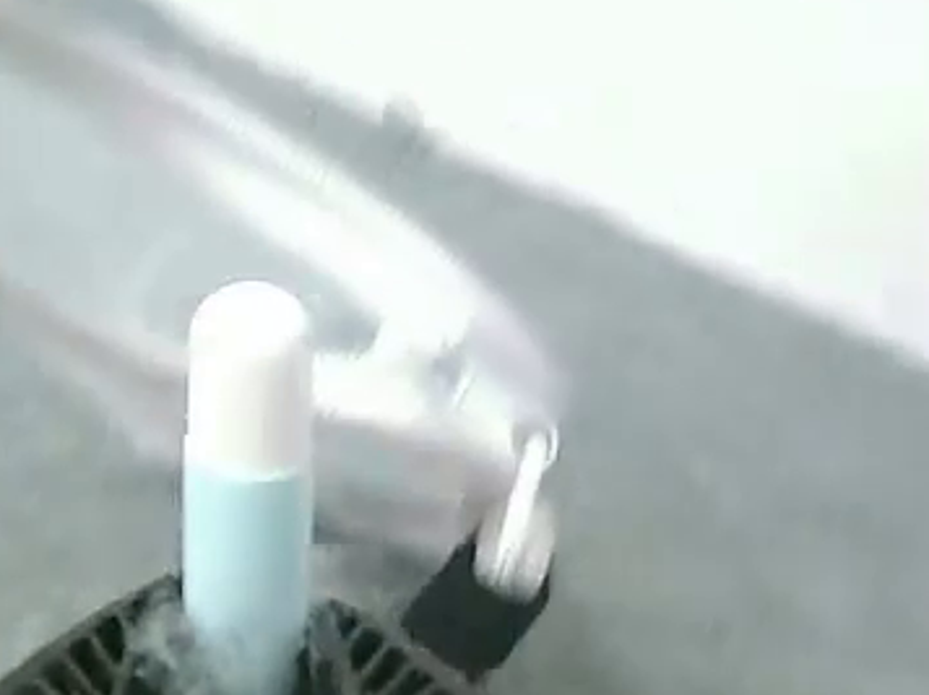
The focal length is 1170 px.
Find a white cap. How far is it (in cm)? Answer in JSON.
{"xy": [251, 331], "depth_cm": 11.4}
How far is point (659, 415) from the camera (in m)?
0.38
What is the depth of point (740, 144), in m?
0.43
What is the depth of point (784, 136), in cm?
42.0
